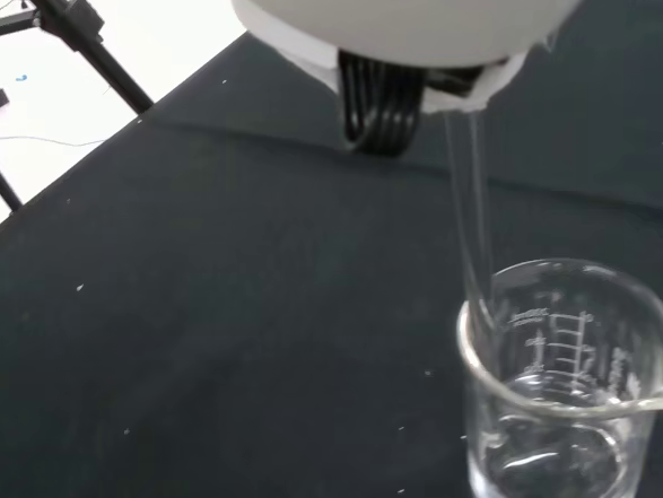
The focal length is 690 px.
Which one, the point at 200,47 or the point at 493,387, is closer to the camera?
the point at 493,387

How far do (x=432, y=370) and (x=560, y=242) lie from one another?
0.12 metres

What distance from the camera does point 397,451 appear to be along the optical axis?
31.1 cm

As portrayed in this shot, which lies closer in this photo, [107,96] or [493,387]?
[493,387]

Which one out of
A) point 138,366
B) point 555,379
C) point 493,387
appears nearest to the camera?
point 493,387

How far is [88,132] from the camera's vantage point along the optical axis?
2012 millimetres

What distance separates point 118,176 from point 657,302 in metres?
0.40

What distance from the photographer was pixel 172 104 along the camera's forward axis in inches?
23.13

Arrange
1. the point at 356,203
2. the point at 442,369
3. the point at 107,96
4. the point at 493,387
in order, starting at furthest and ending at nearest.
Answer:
the point at 107,96 > the point at 356,203 > the point at 442,369 > the point at 493,387

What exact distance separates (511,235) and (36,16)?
0.42 meters

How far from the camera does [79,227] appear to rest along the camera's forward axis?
1.562ft

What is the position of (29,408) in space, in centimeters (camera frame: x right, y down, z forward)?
(-15.6, 8.3, 36.3)

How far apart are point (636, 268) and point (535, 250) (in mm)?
52

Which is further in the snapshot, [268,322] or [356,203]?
[356,203]

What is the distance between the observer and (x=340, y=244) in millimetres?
421

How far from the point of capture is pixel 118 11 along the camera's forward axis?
2684mm

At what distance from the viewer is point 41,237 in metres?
0.47

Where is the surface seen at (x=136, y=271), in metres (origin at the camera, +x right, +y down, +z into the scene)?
(-0.122, 0.014, 0.432)

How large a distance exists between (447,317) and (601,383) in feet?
0.35

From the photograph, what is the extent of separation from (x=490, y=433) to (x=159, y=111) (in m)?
0.43

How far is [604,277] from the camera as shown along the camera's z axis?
0.24 meters

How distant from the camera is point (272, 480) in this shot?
0.31 metres

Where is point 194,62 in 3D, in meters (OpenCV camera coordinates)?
(-0.443, -0.606, 2.250)
